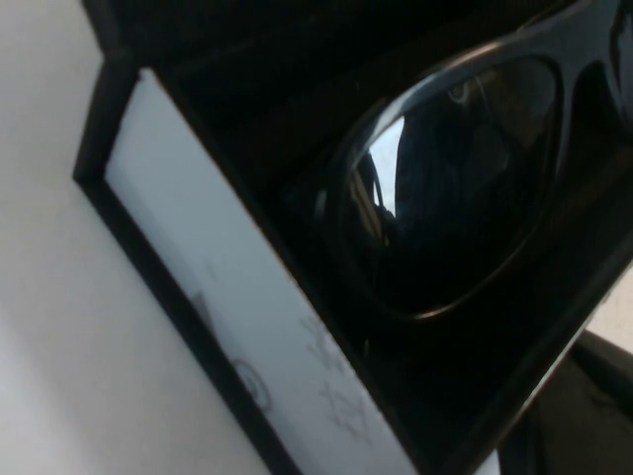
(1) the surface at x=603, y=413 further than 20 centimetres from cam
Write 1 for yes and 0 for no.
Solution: 0
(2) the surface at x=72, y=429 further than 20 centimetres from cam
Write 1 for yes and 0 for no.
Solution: 0
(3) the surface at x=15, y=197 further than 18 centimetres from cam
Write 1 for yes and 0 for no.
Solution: 0
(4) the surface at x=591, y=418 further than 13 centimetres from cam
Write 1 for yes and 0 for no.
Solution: 0
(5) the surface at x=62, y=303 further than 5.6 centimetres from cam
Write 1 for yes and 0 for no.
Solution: 1
